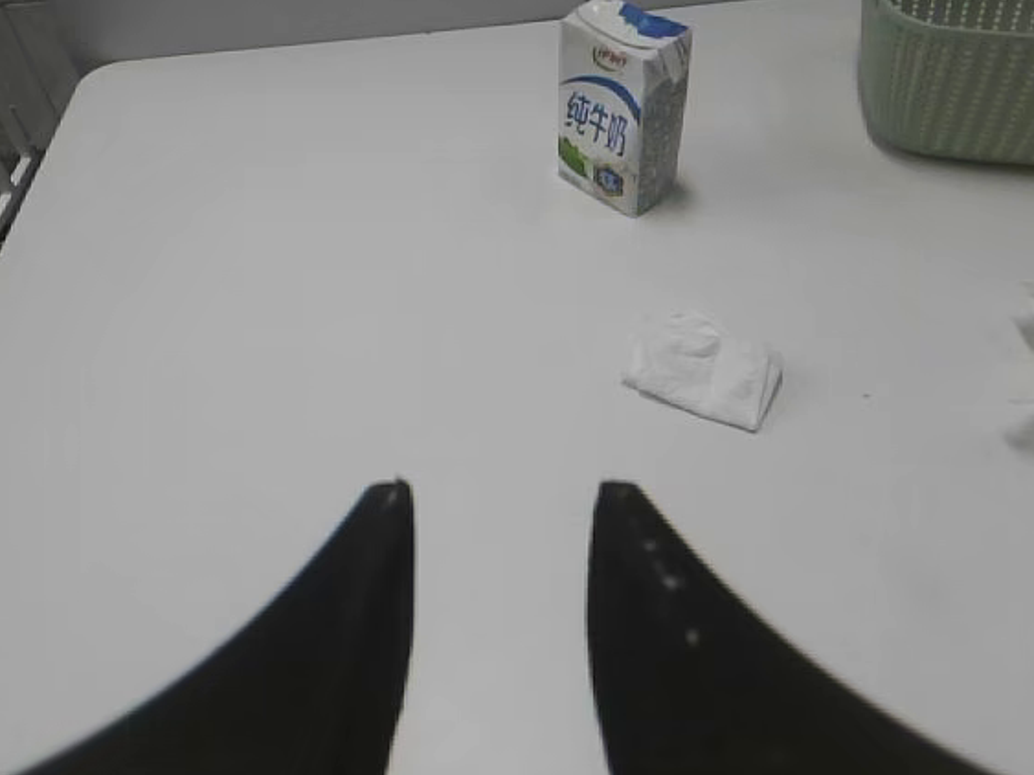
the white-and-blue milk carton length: 10.9 cm
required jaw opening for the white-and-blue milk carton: 6.7 cm
